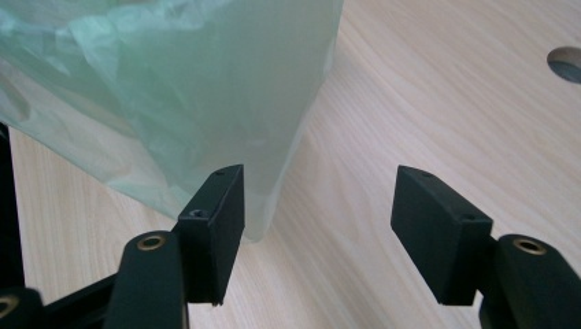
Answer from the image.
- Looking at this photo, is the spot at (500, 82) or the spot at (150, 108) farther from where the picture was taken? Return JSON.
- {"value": "spot at (500, 82)"}
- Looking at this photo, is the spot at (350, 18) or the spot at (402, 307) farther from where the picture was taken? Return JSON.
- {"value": "spot at (350, 18)"}
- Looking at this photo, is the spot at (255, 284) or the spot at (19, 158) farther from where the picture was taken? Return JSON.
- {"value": "spot at (19, 158)"}
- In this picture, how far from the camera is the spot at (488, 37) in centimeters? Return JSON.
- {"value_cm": 31.2}
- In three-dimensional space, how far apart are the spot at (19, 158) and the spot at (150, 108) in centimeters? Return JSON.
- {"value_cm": 24.9}
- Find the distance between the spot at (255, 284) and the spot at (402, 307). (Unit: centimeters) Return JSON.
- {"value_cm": 10.5}
